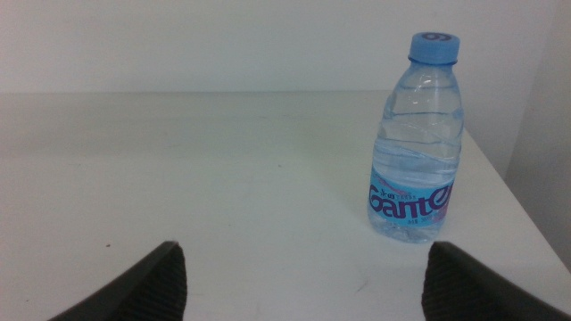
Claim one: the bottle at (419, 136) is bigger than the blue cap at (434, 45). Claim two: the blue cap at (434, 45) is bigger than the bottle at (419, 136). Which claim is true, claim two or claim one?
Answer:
Claim one
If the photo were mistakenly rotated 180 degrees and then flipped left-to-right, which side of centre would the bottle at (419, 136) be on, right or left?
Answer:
Right
